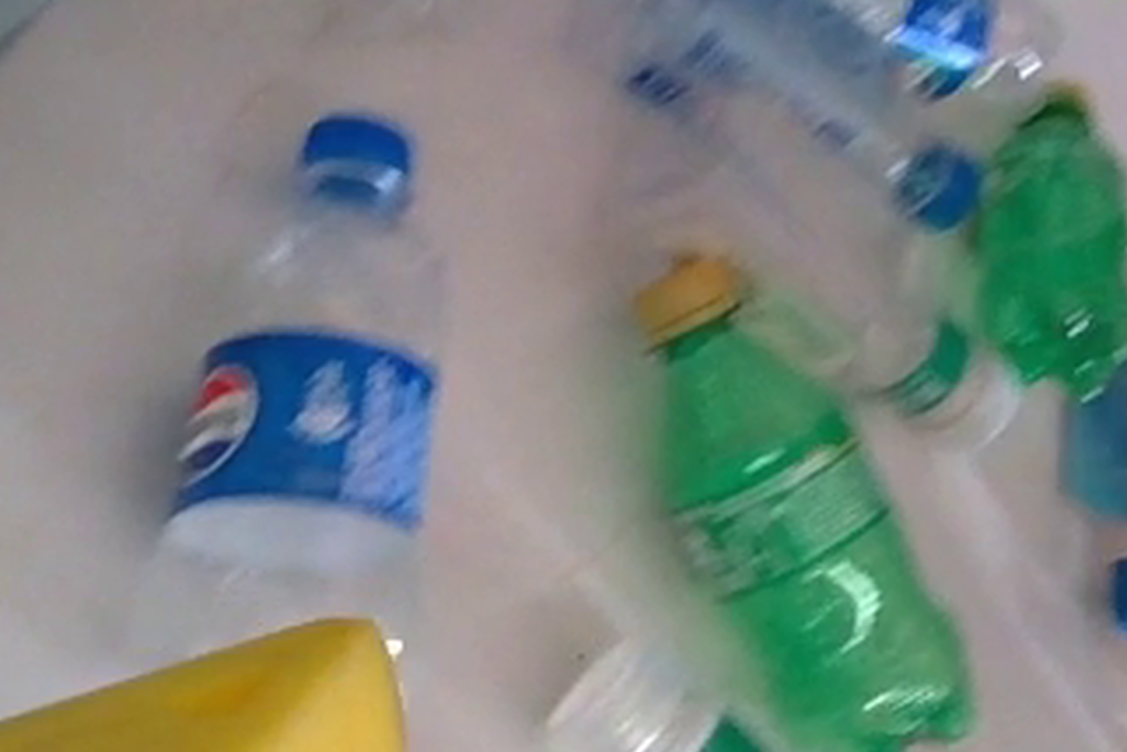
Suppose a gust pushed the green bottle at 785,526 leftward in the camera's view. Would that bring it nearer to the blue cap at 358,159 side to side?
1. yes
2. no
1.
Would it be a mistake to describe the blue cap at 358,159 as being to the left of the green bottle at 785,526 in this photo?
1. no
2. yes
1.
